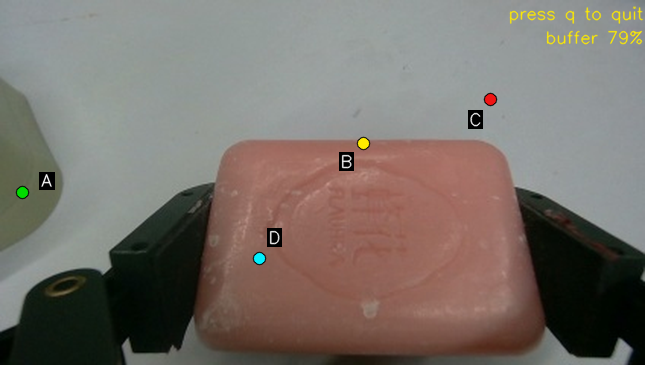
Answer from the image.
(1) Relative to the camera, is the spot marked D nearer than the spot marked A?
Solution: Yes.
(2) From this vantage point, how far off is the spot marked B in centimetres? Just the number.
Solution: 8.5
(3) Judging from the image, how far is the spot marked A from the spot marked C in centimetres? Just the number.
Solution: 18.4
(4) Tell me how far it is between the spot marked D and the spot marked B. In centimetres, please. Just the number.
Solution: 3.8
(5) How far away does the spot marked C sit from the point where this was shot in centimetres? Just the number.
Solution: 14.6
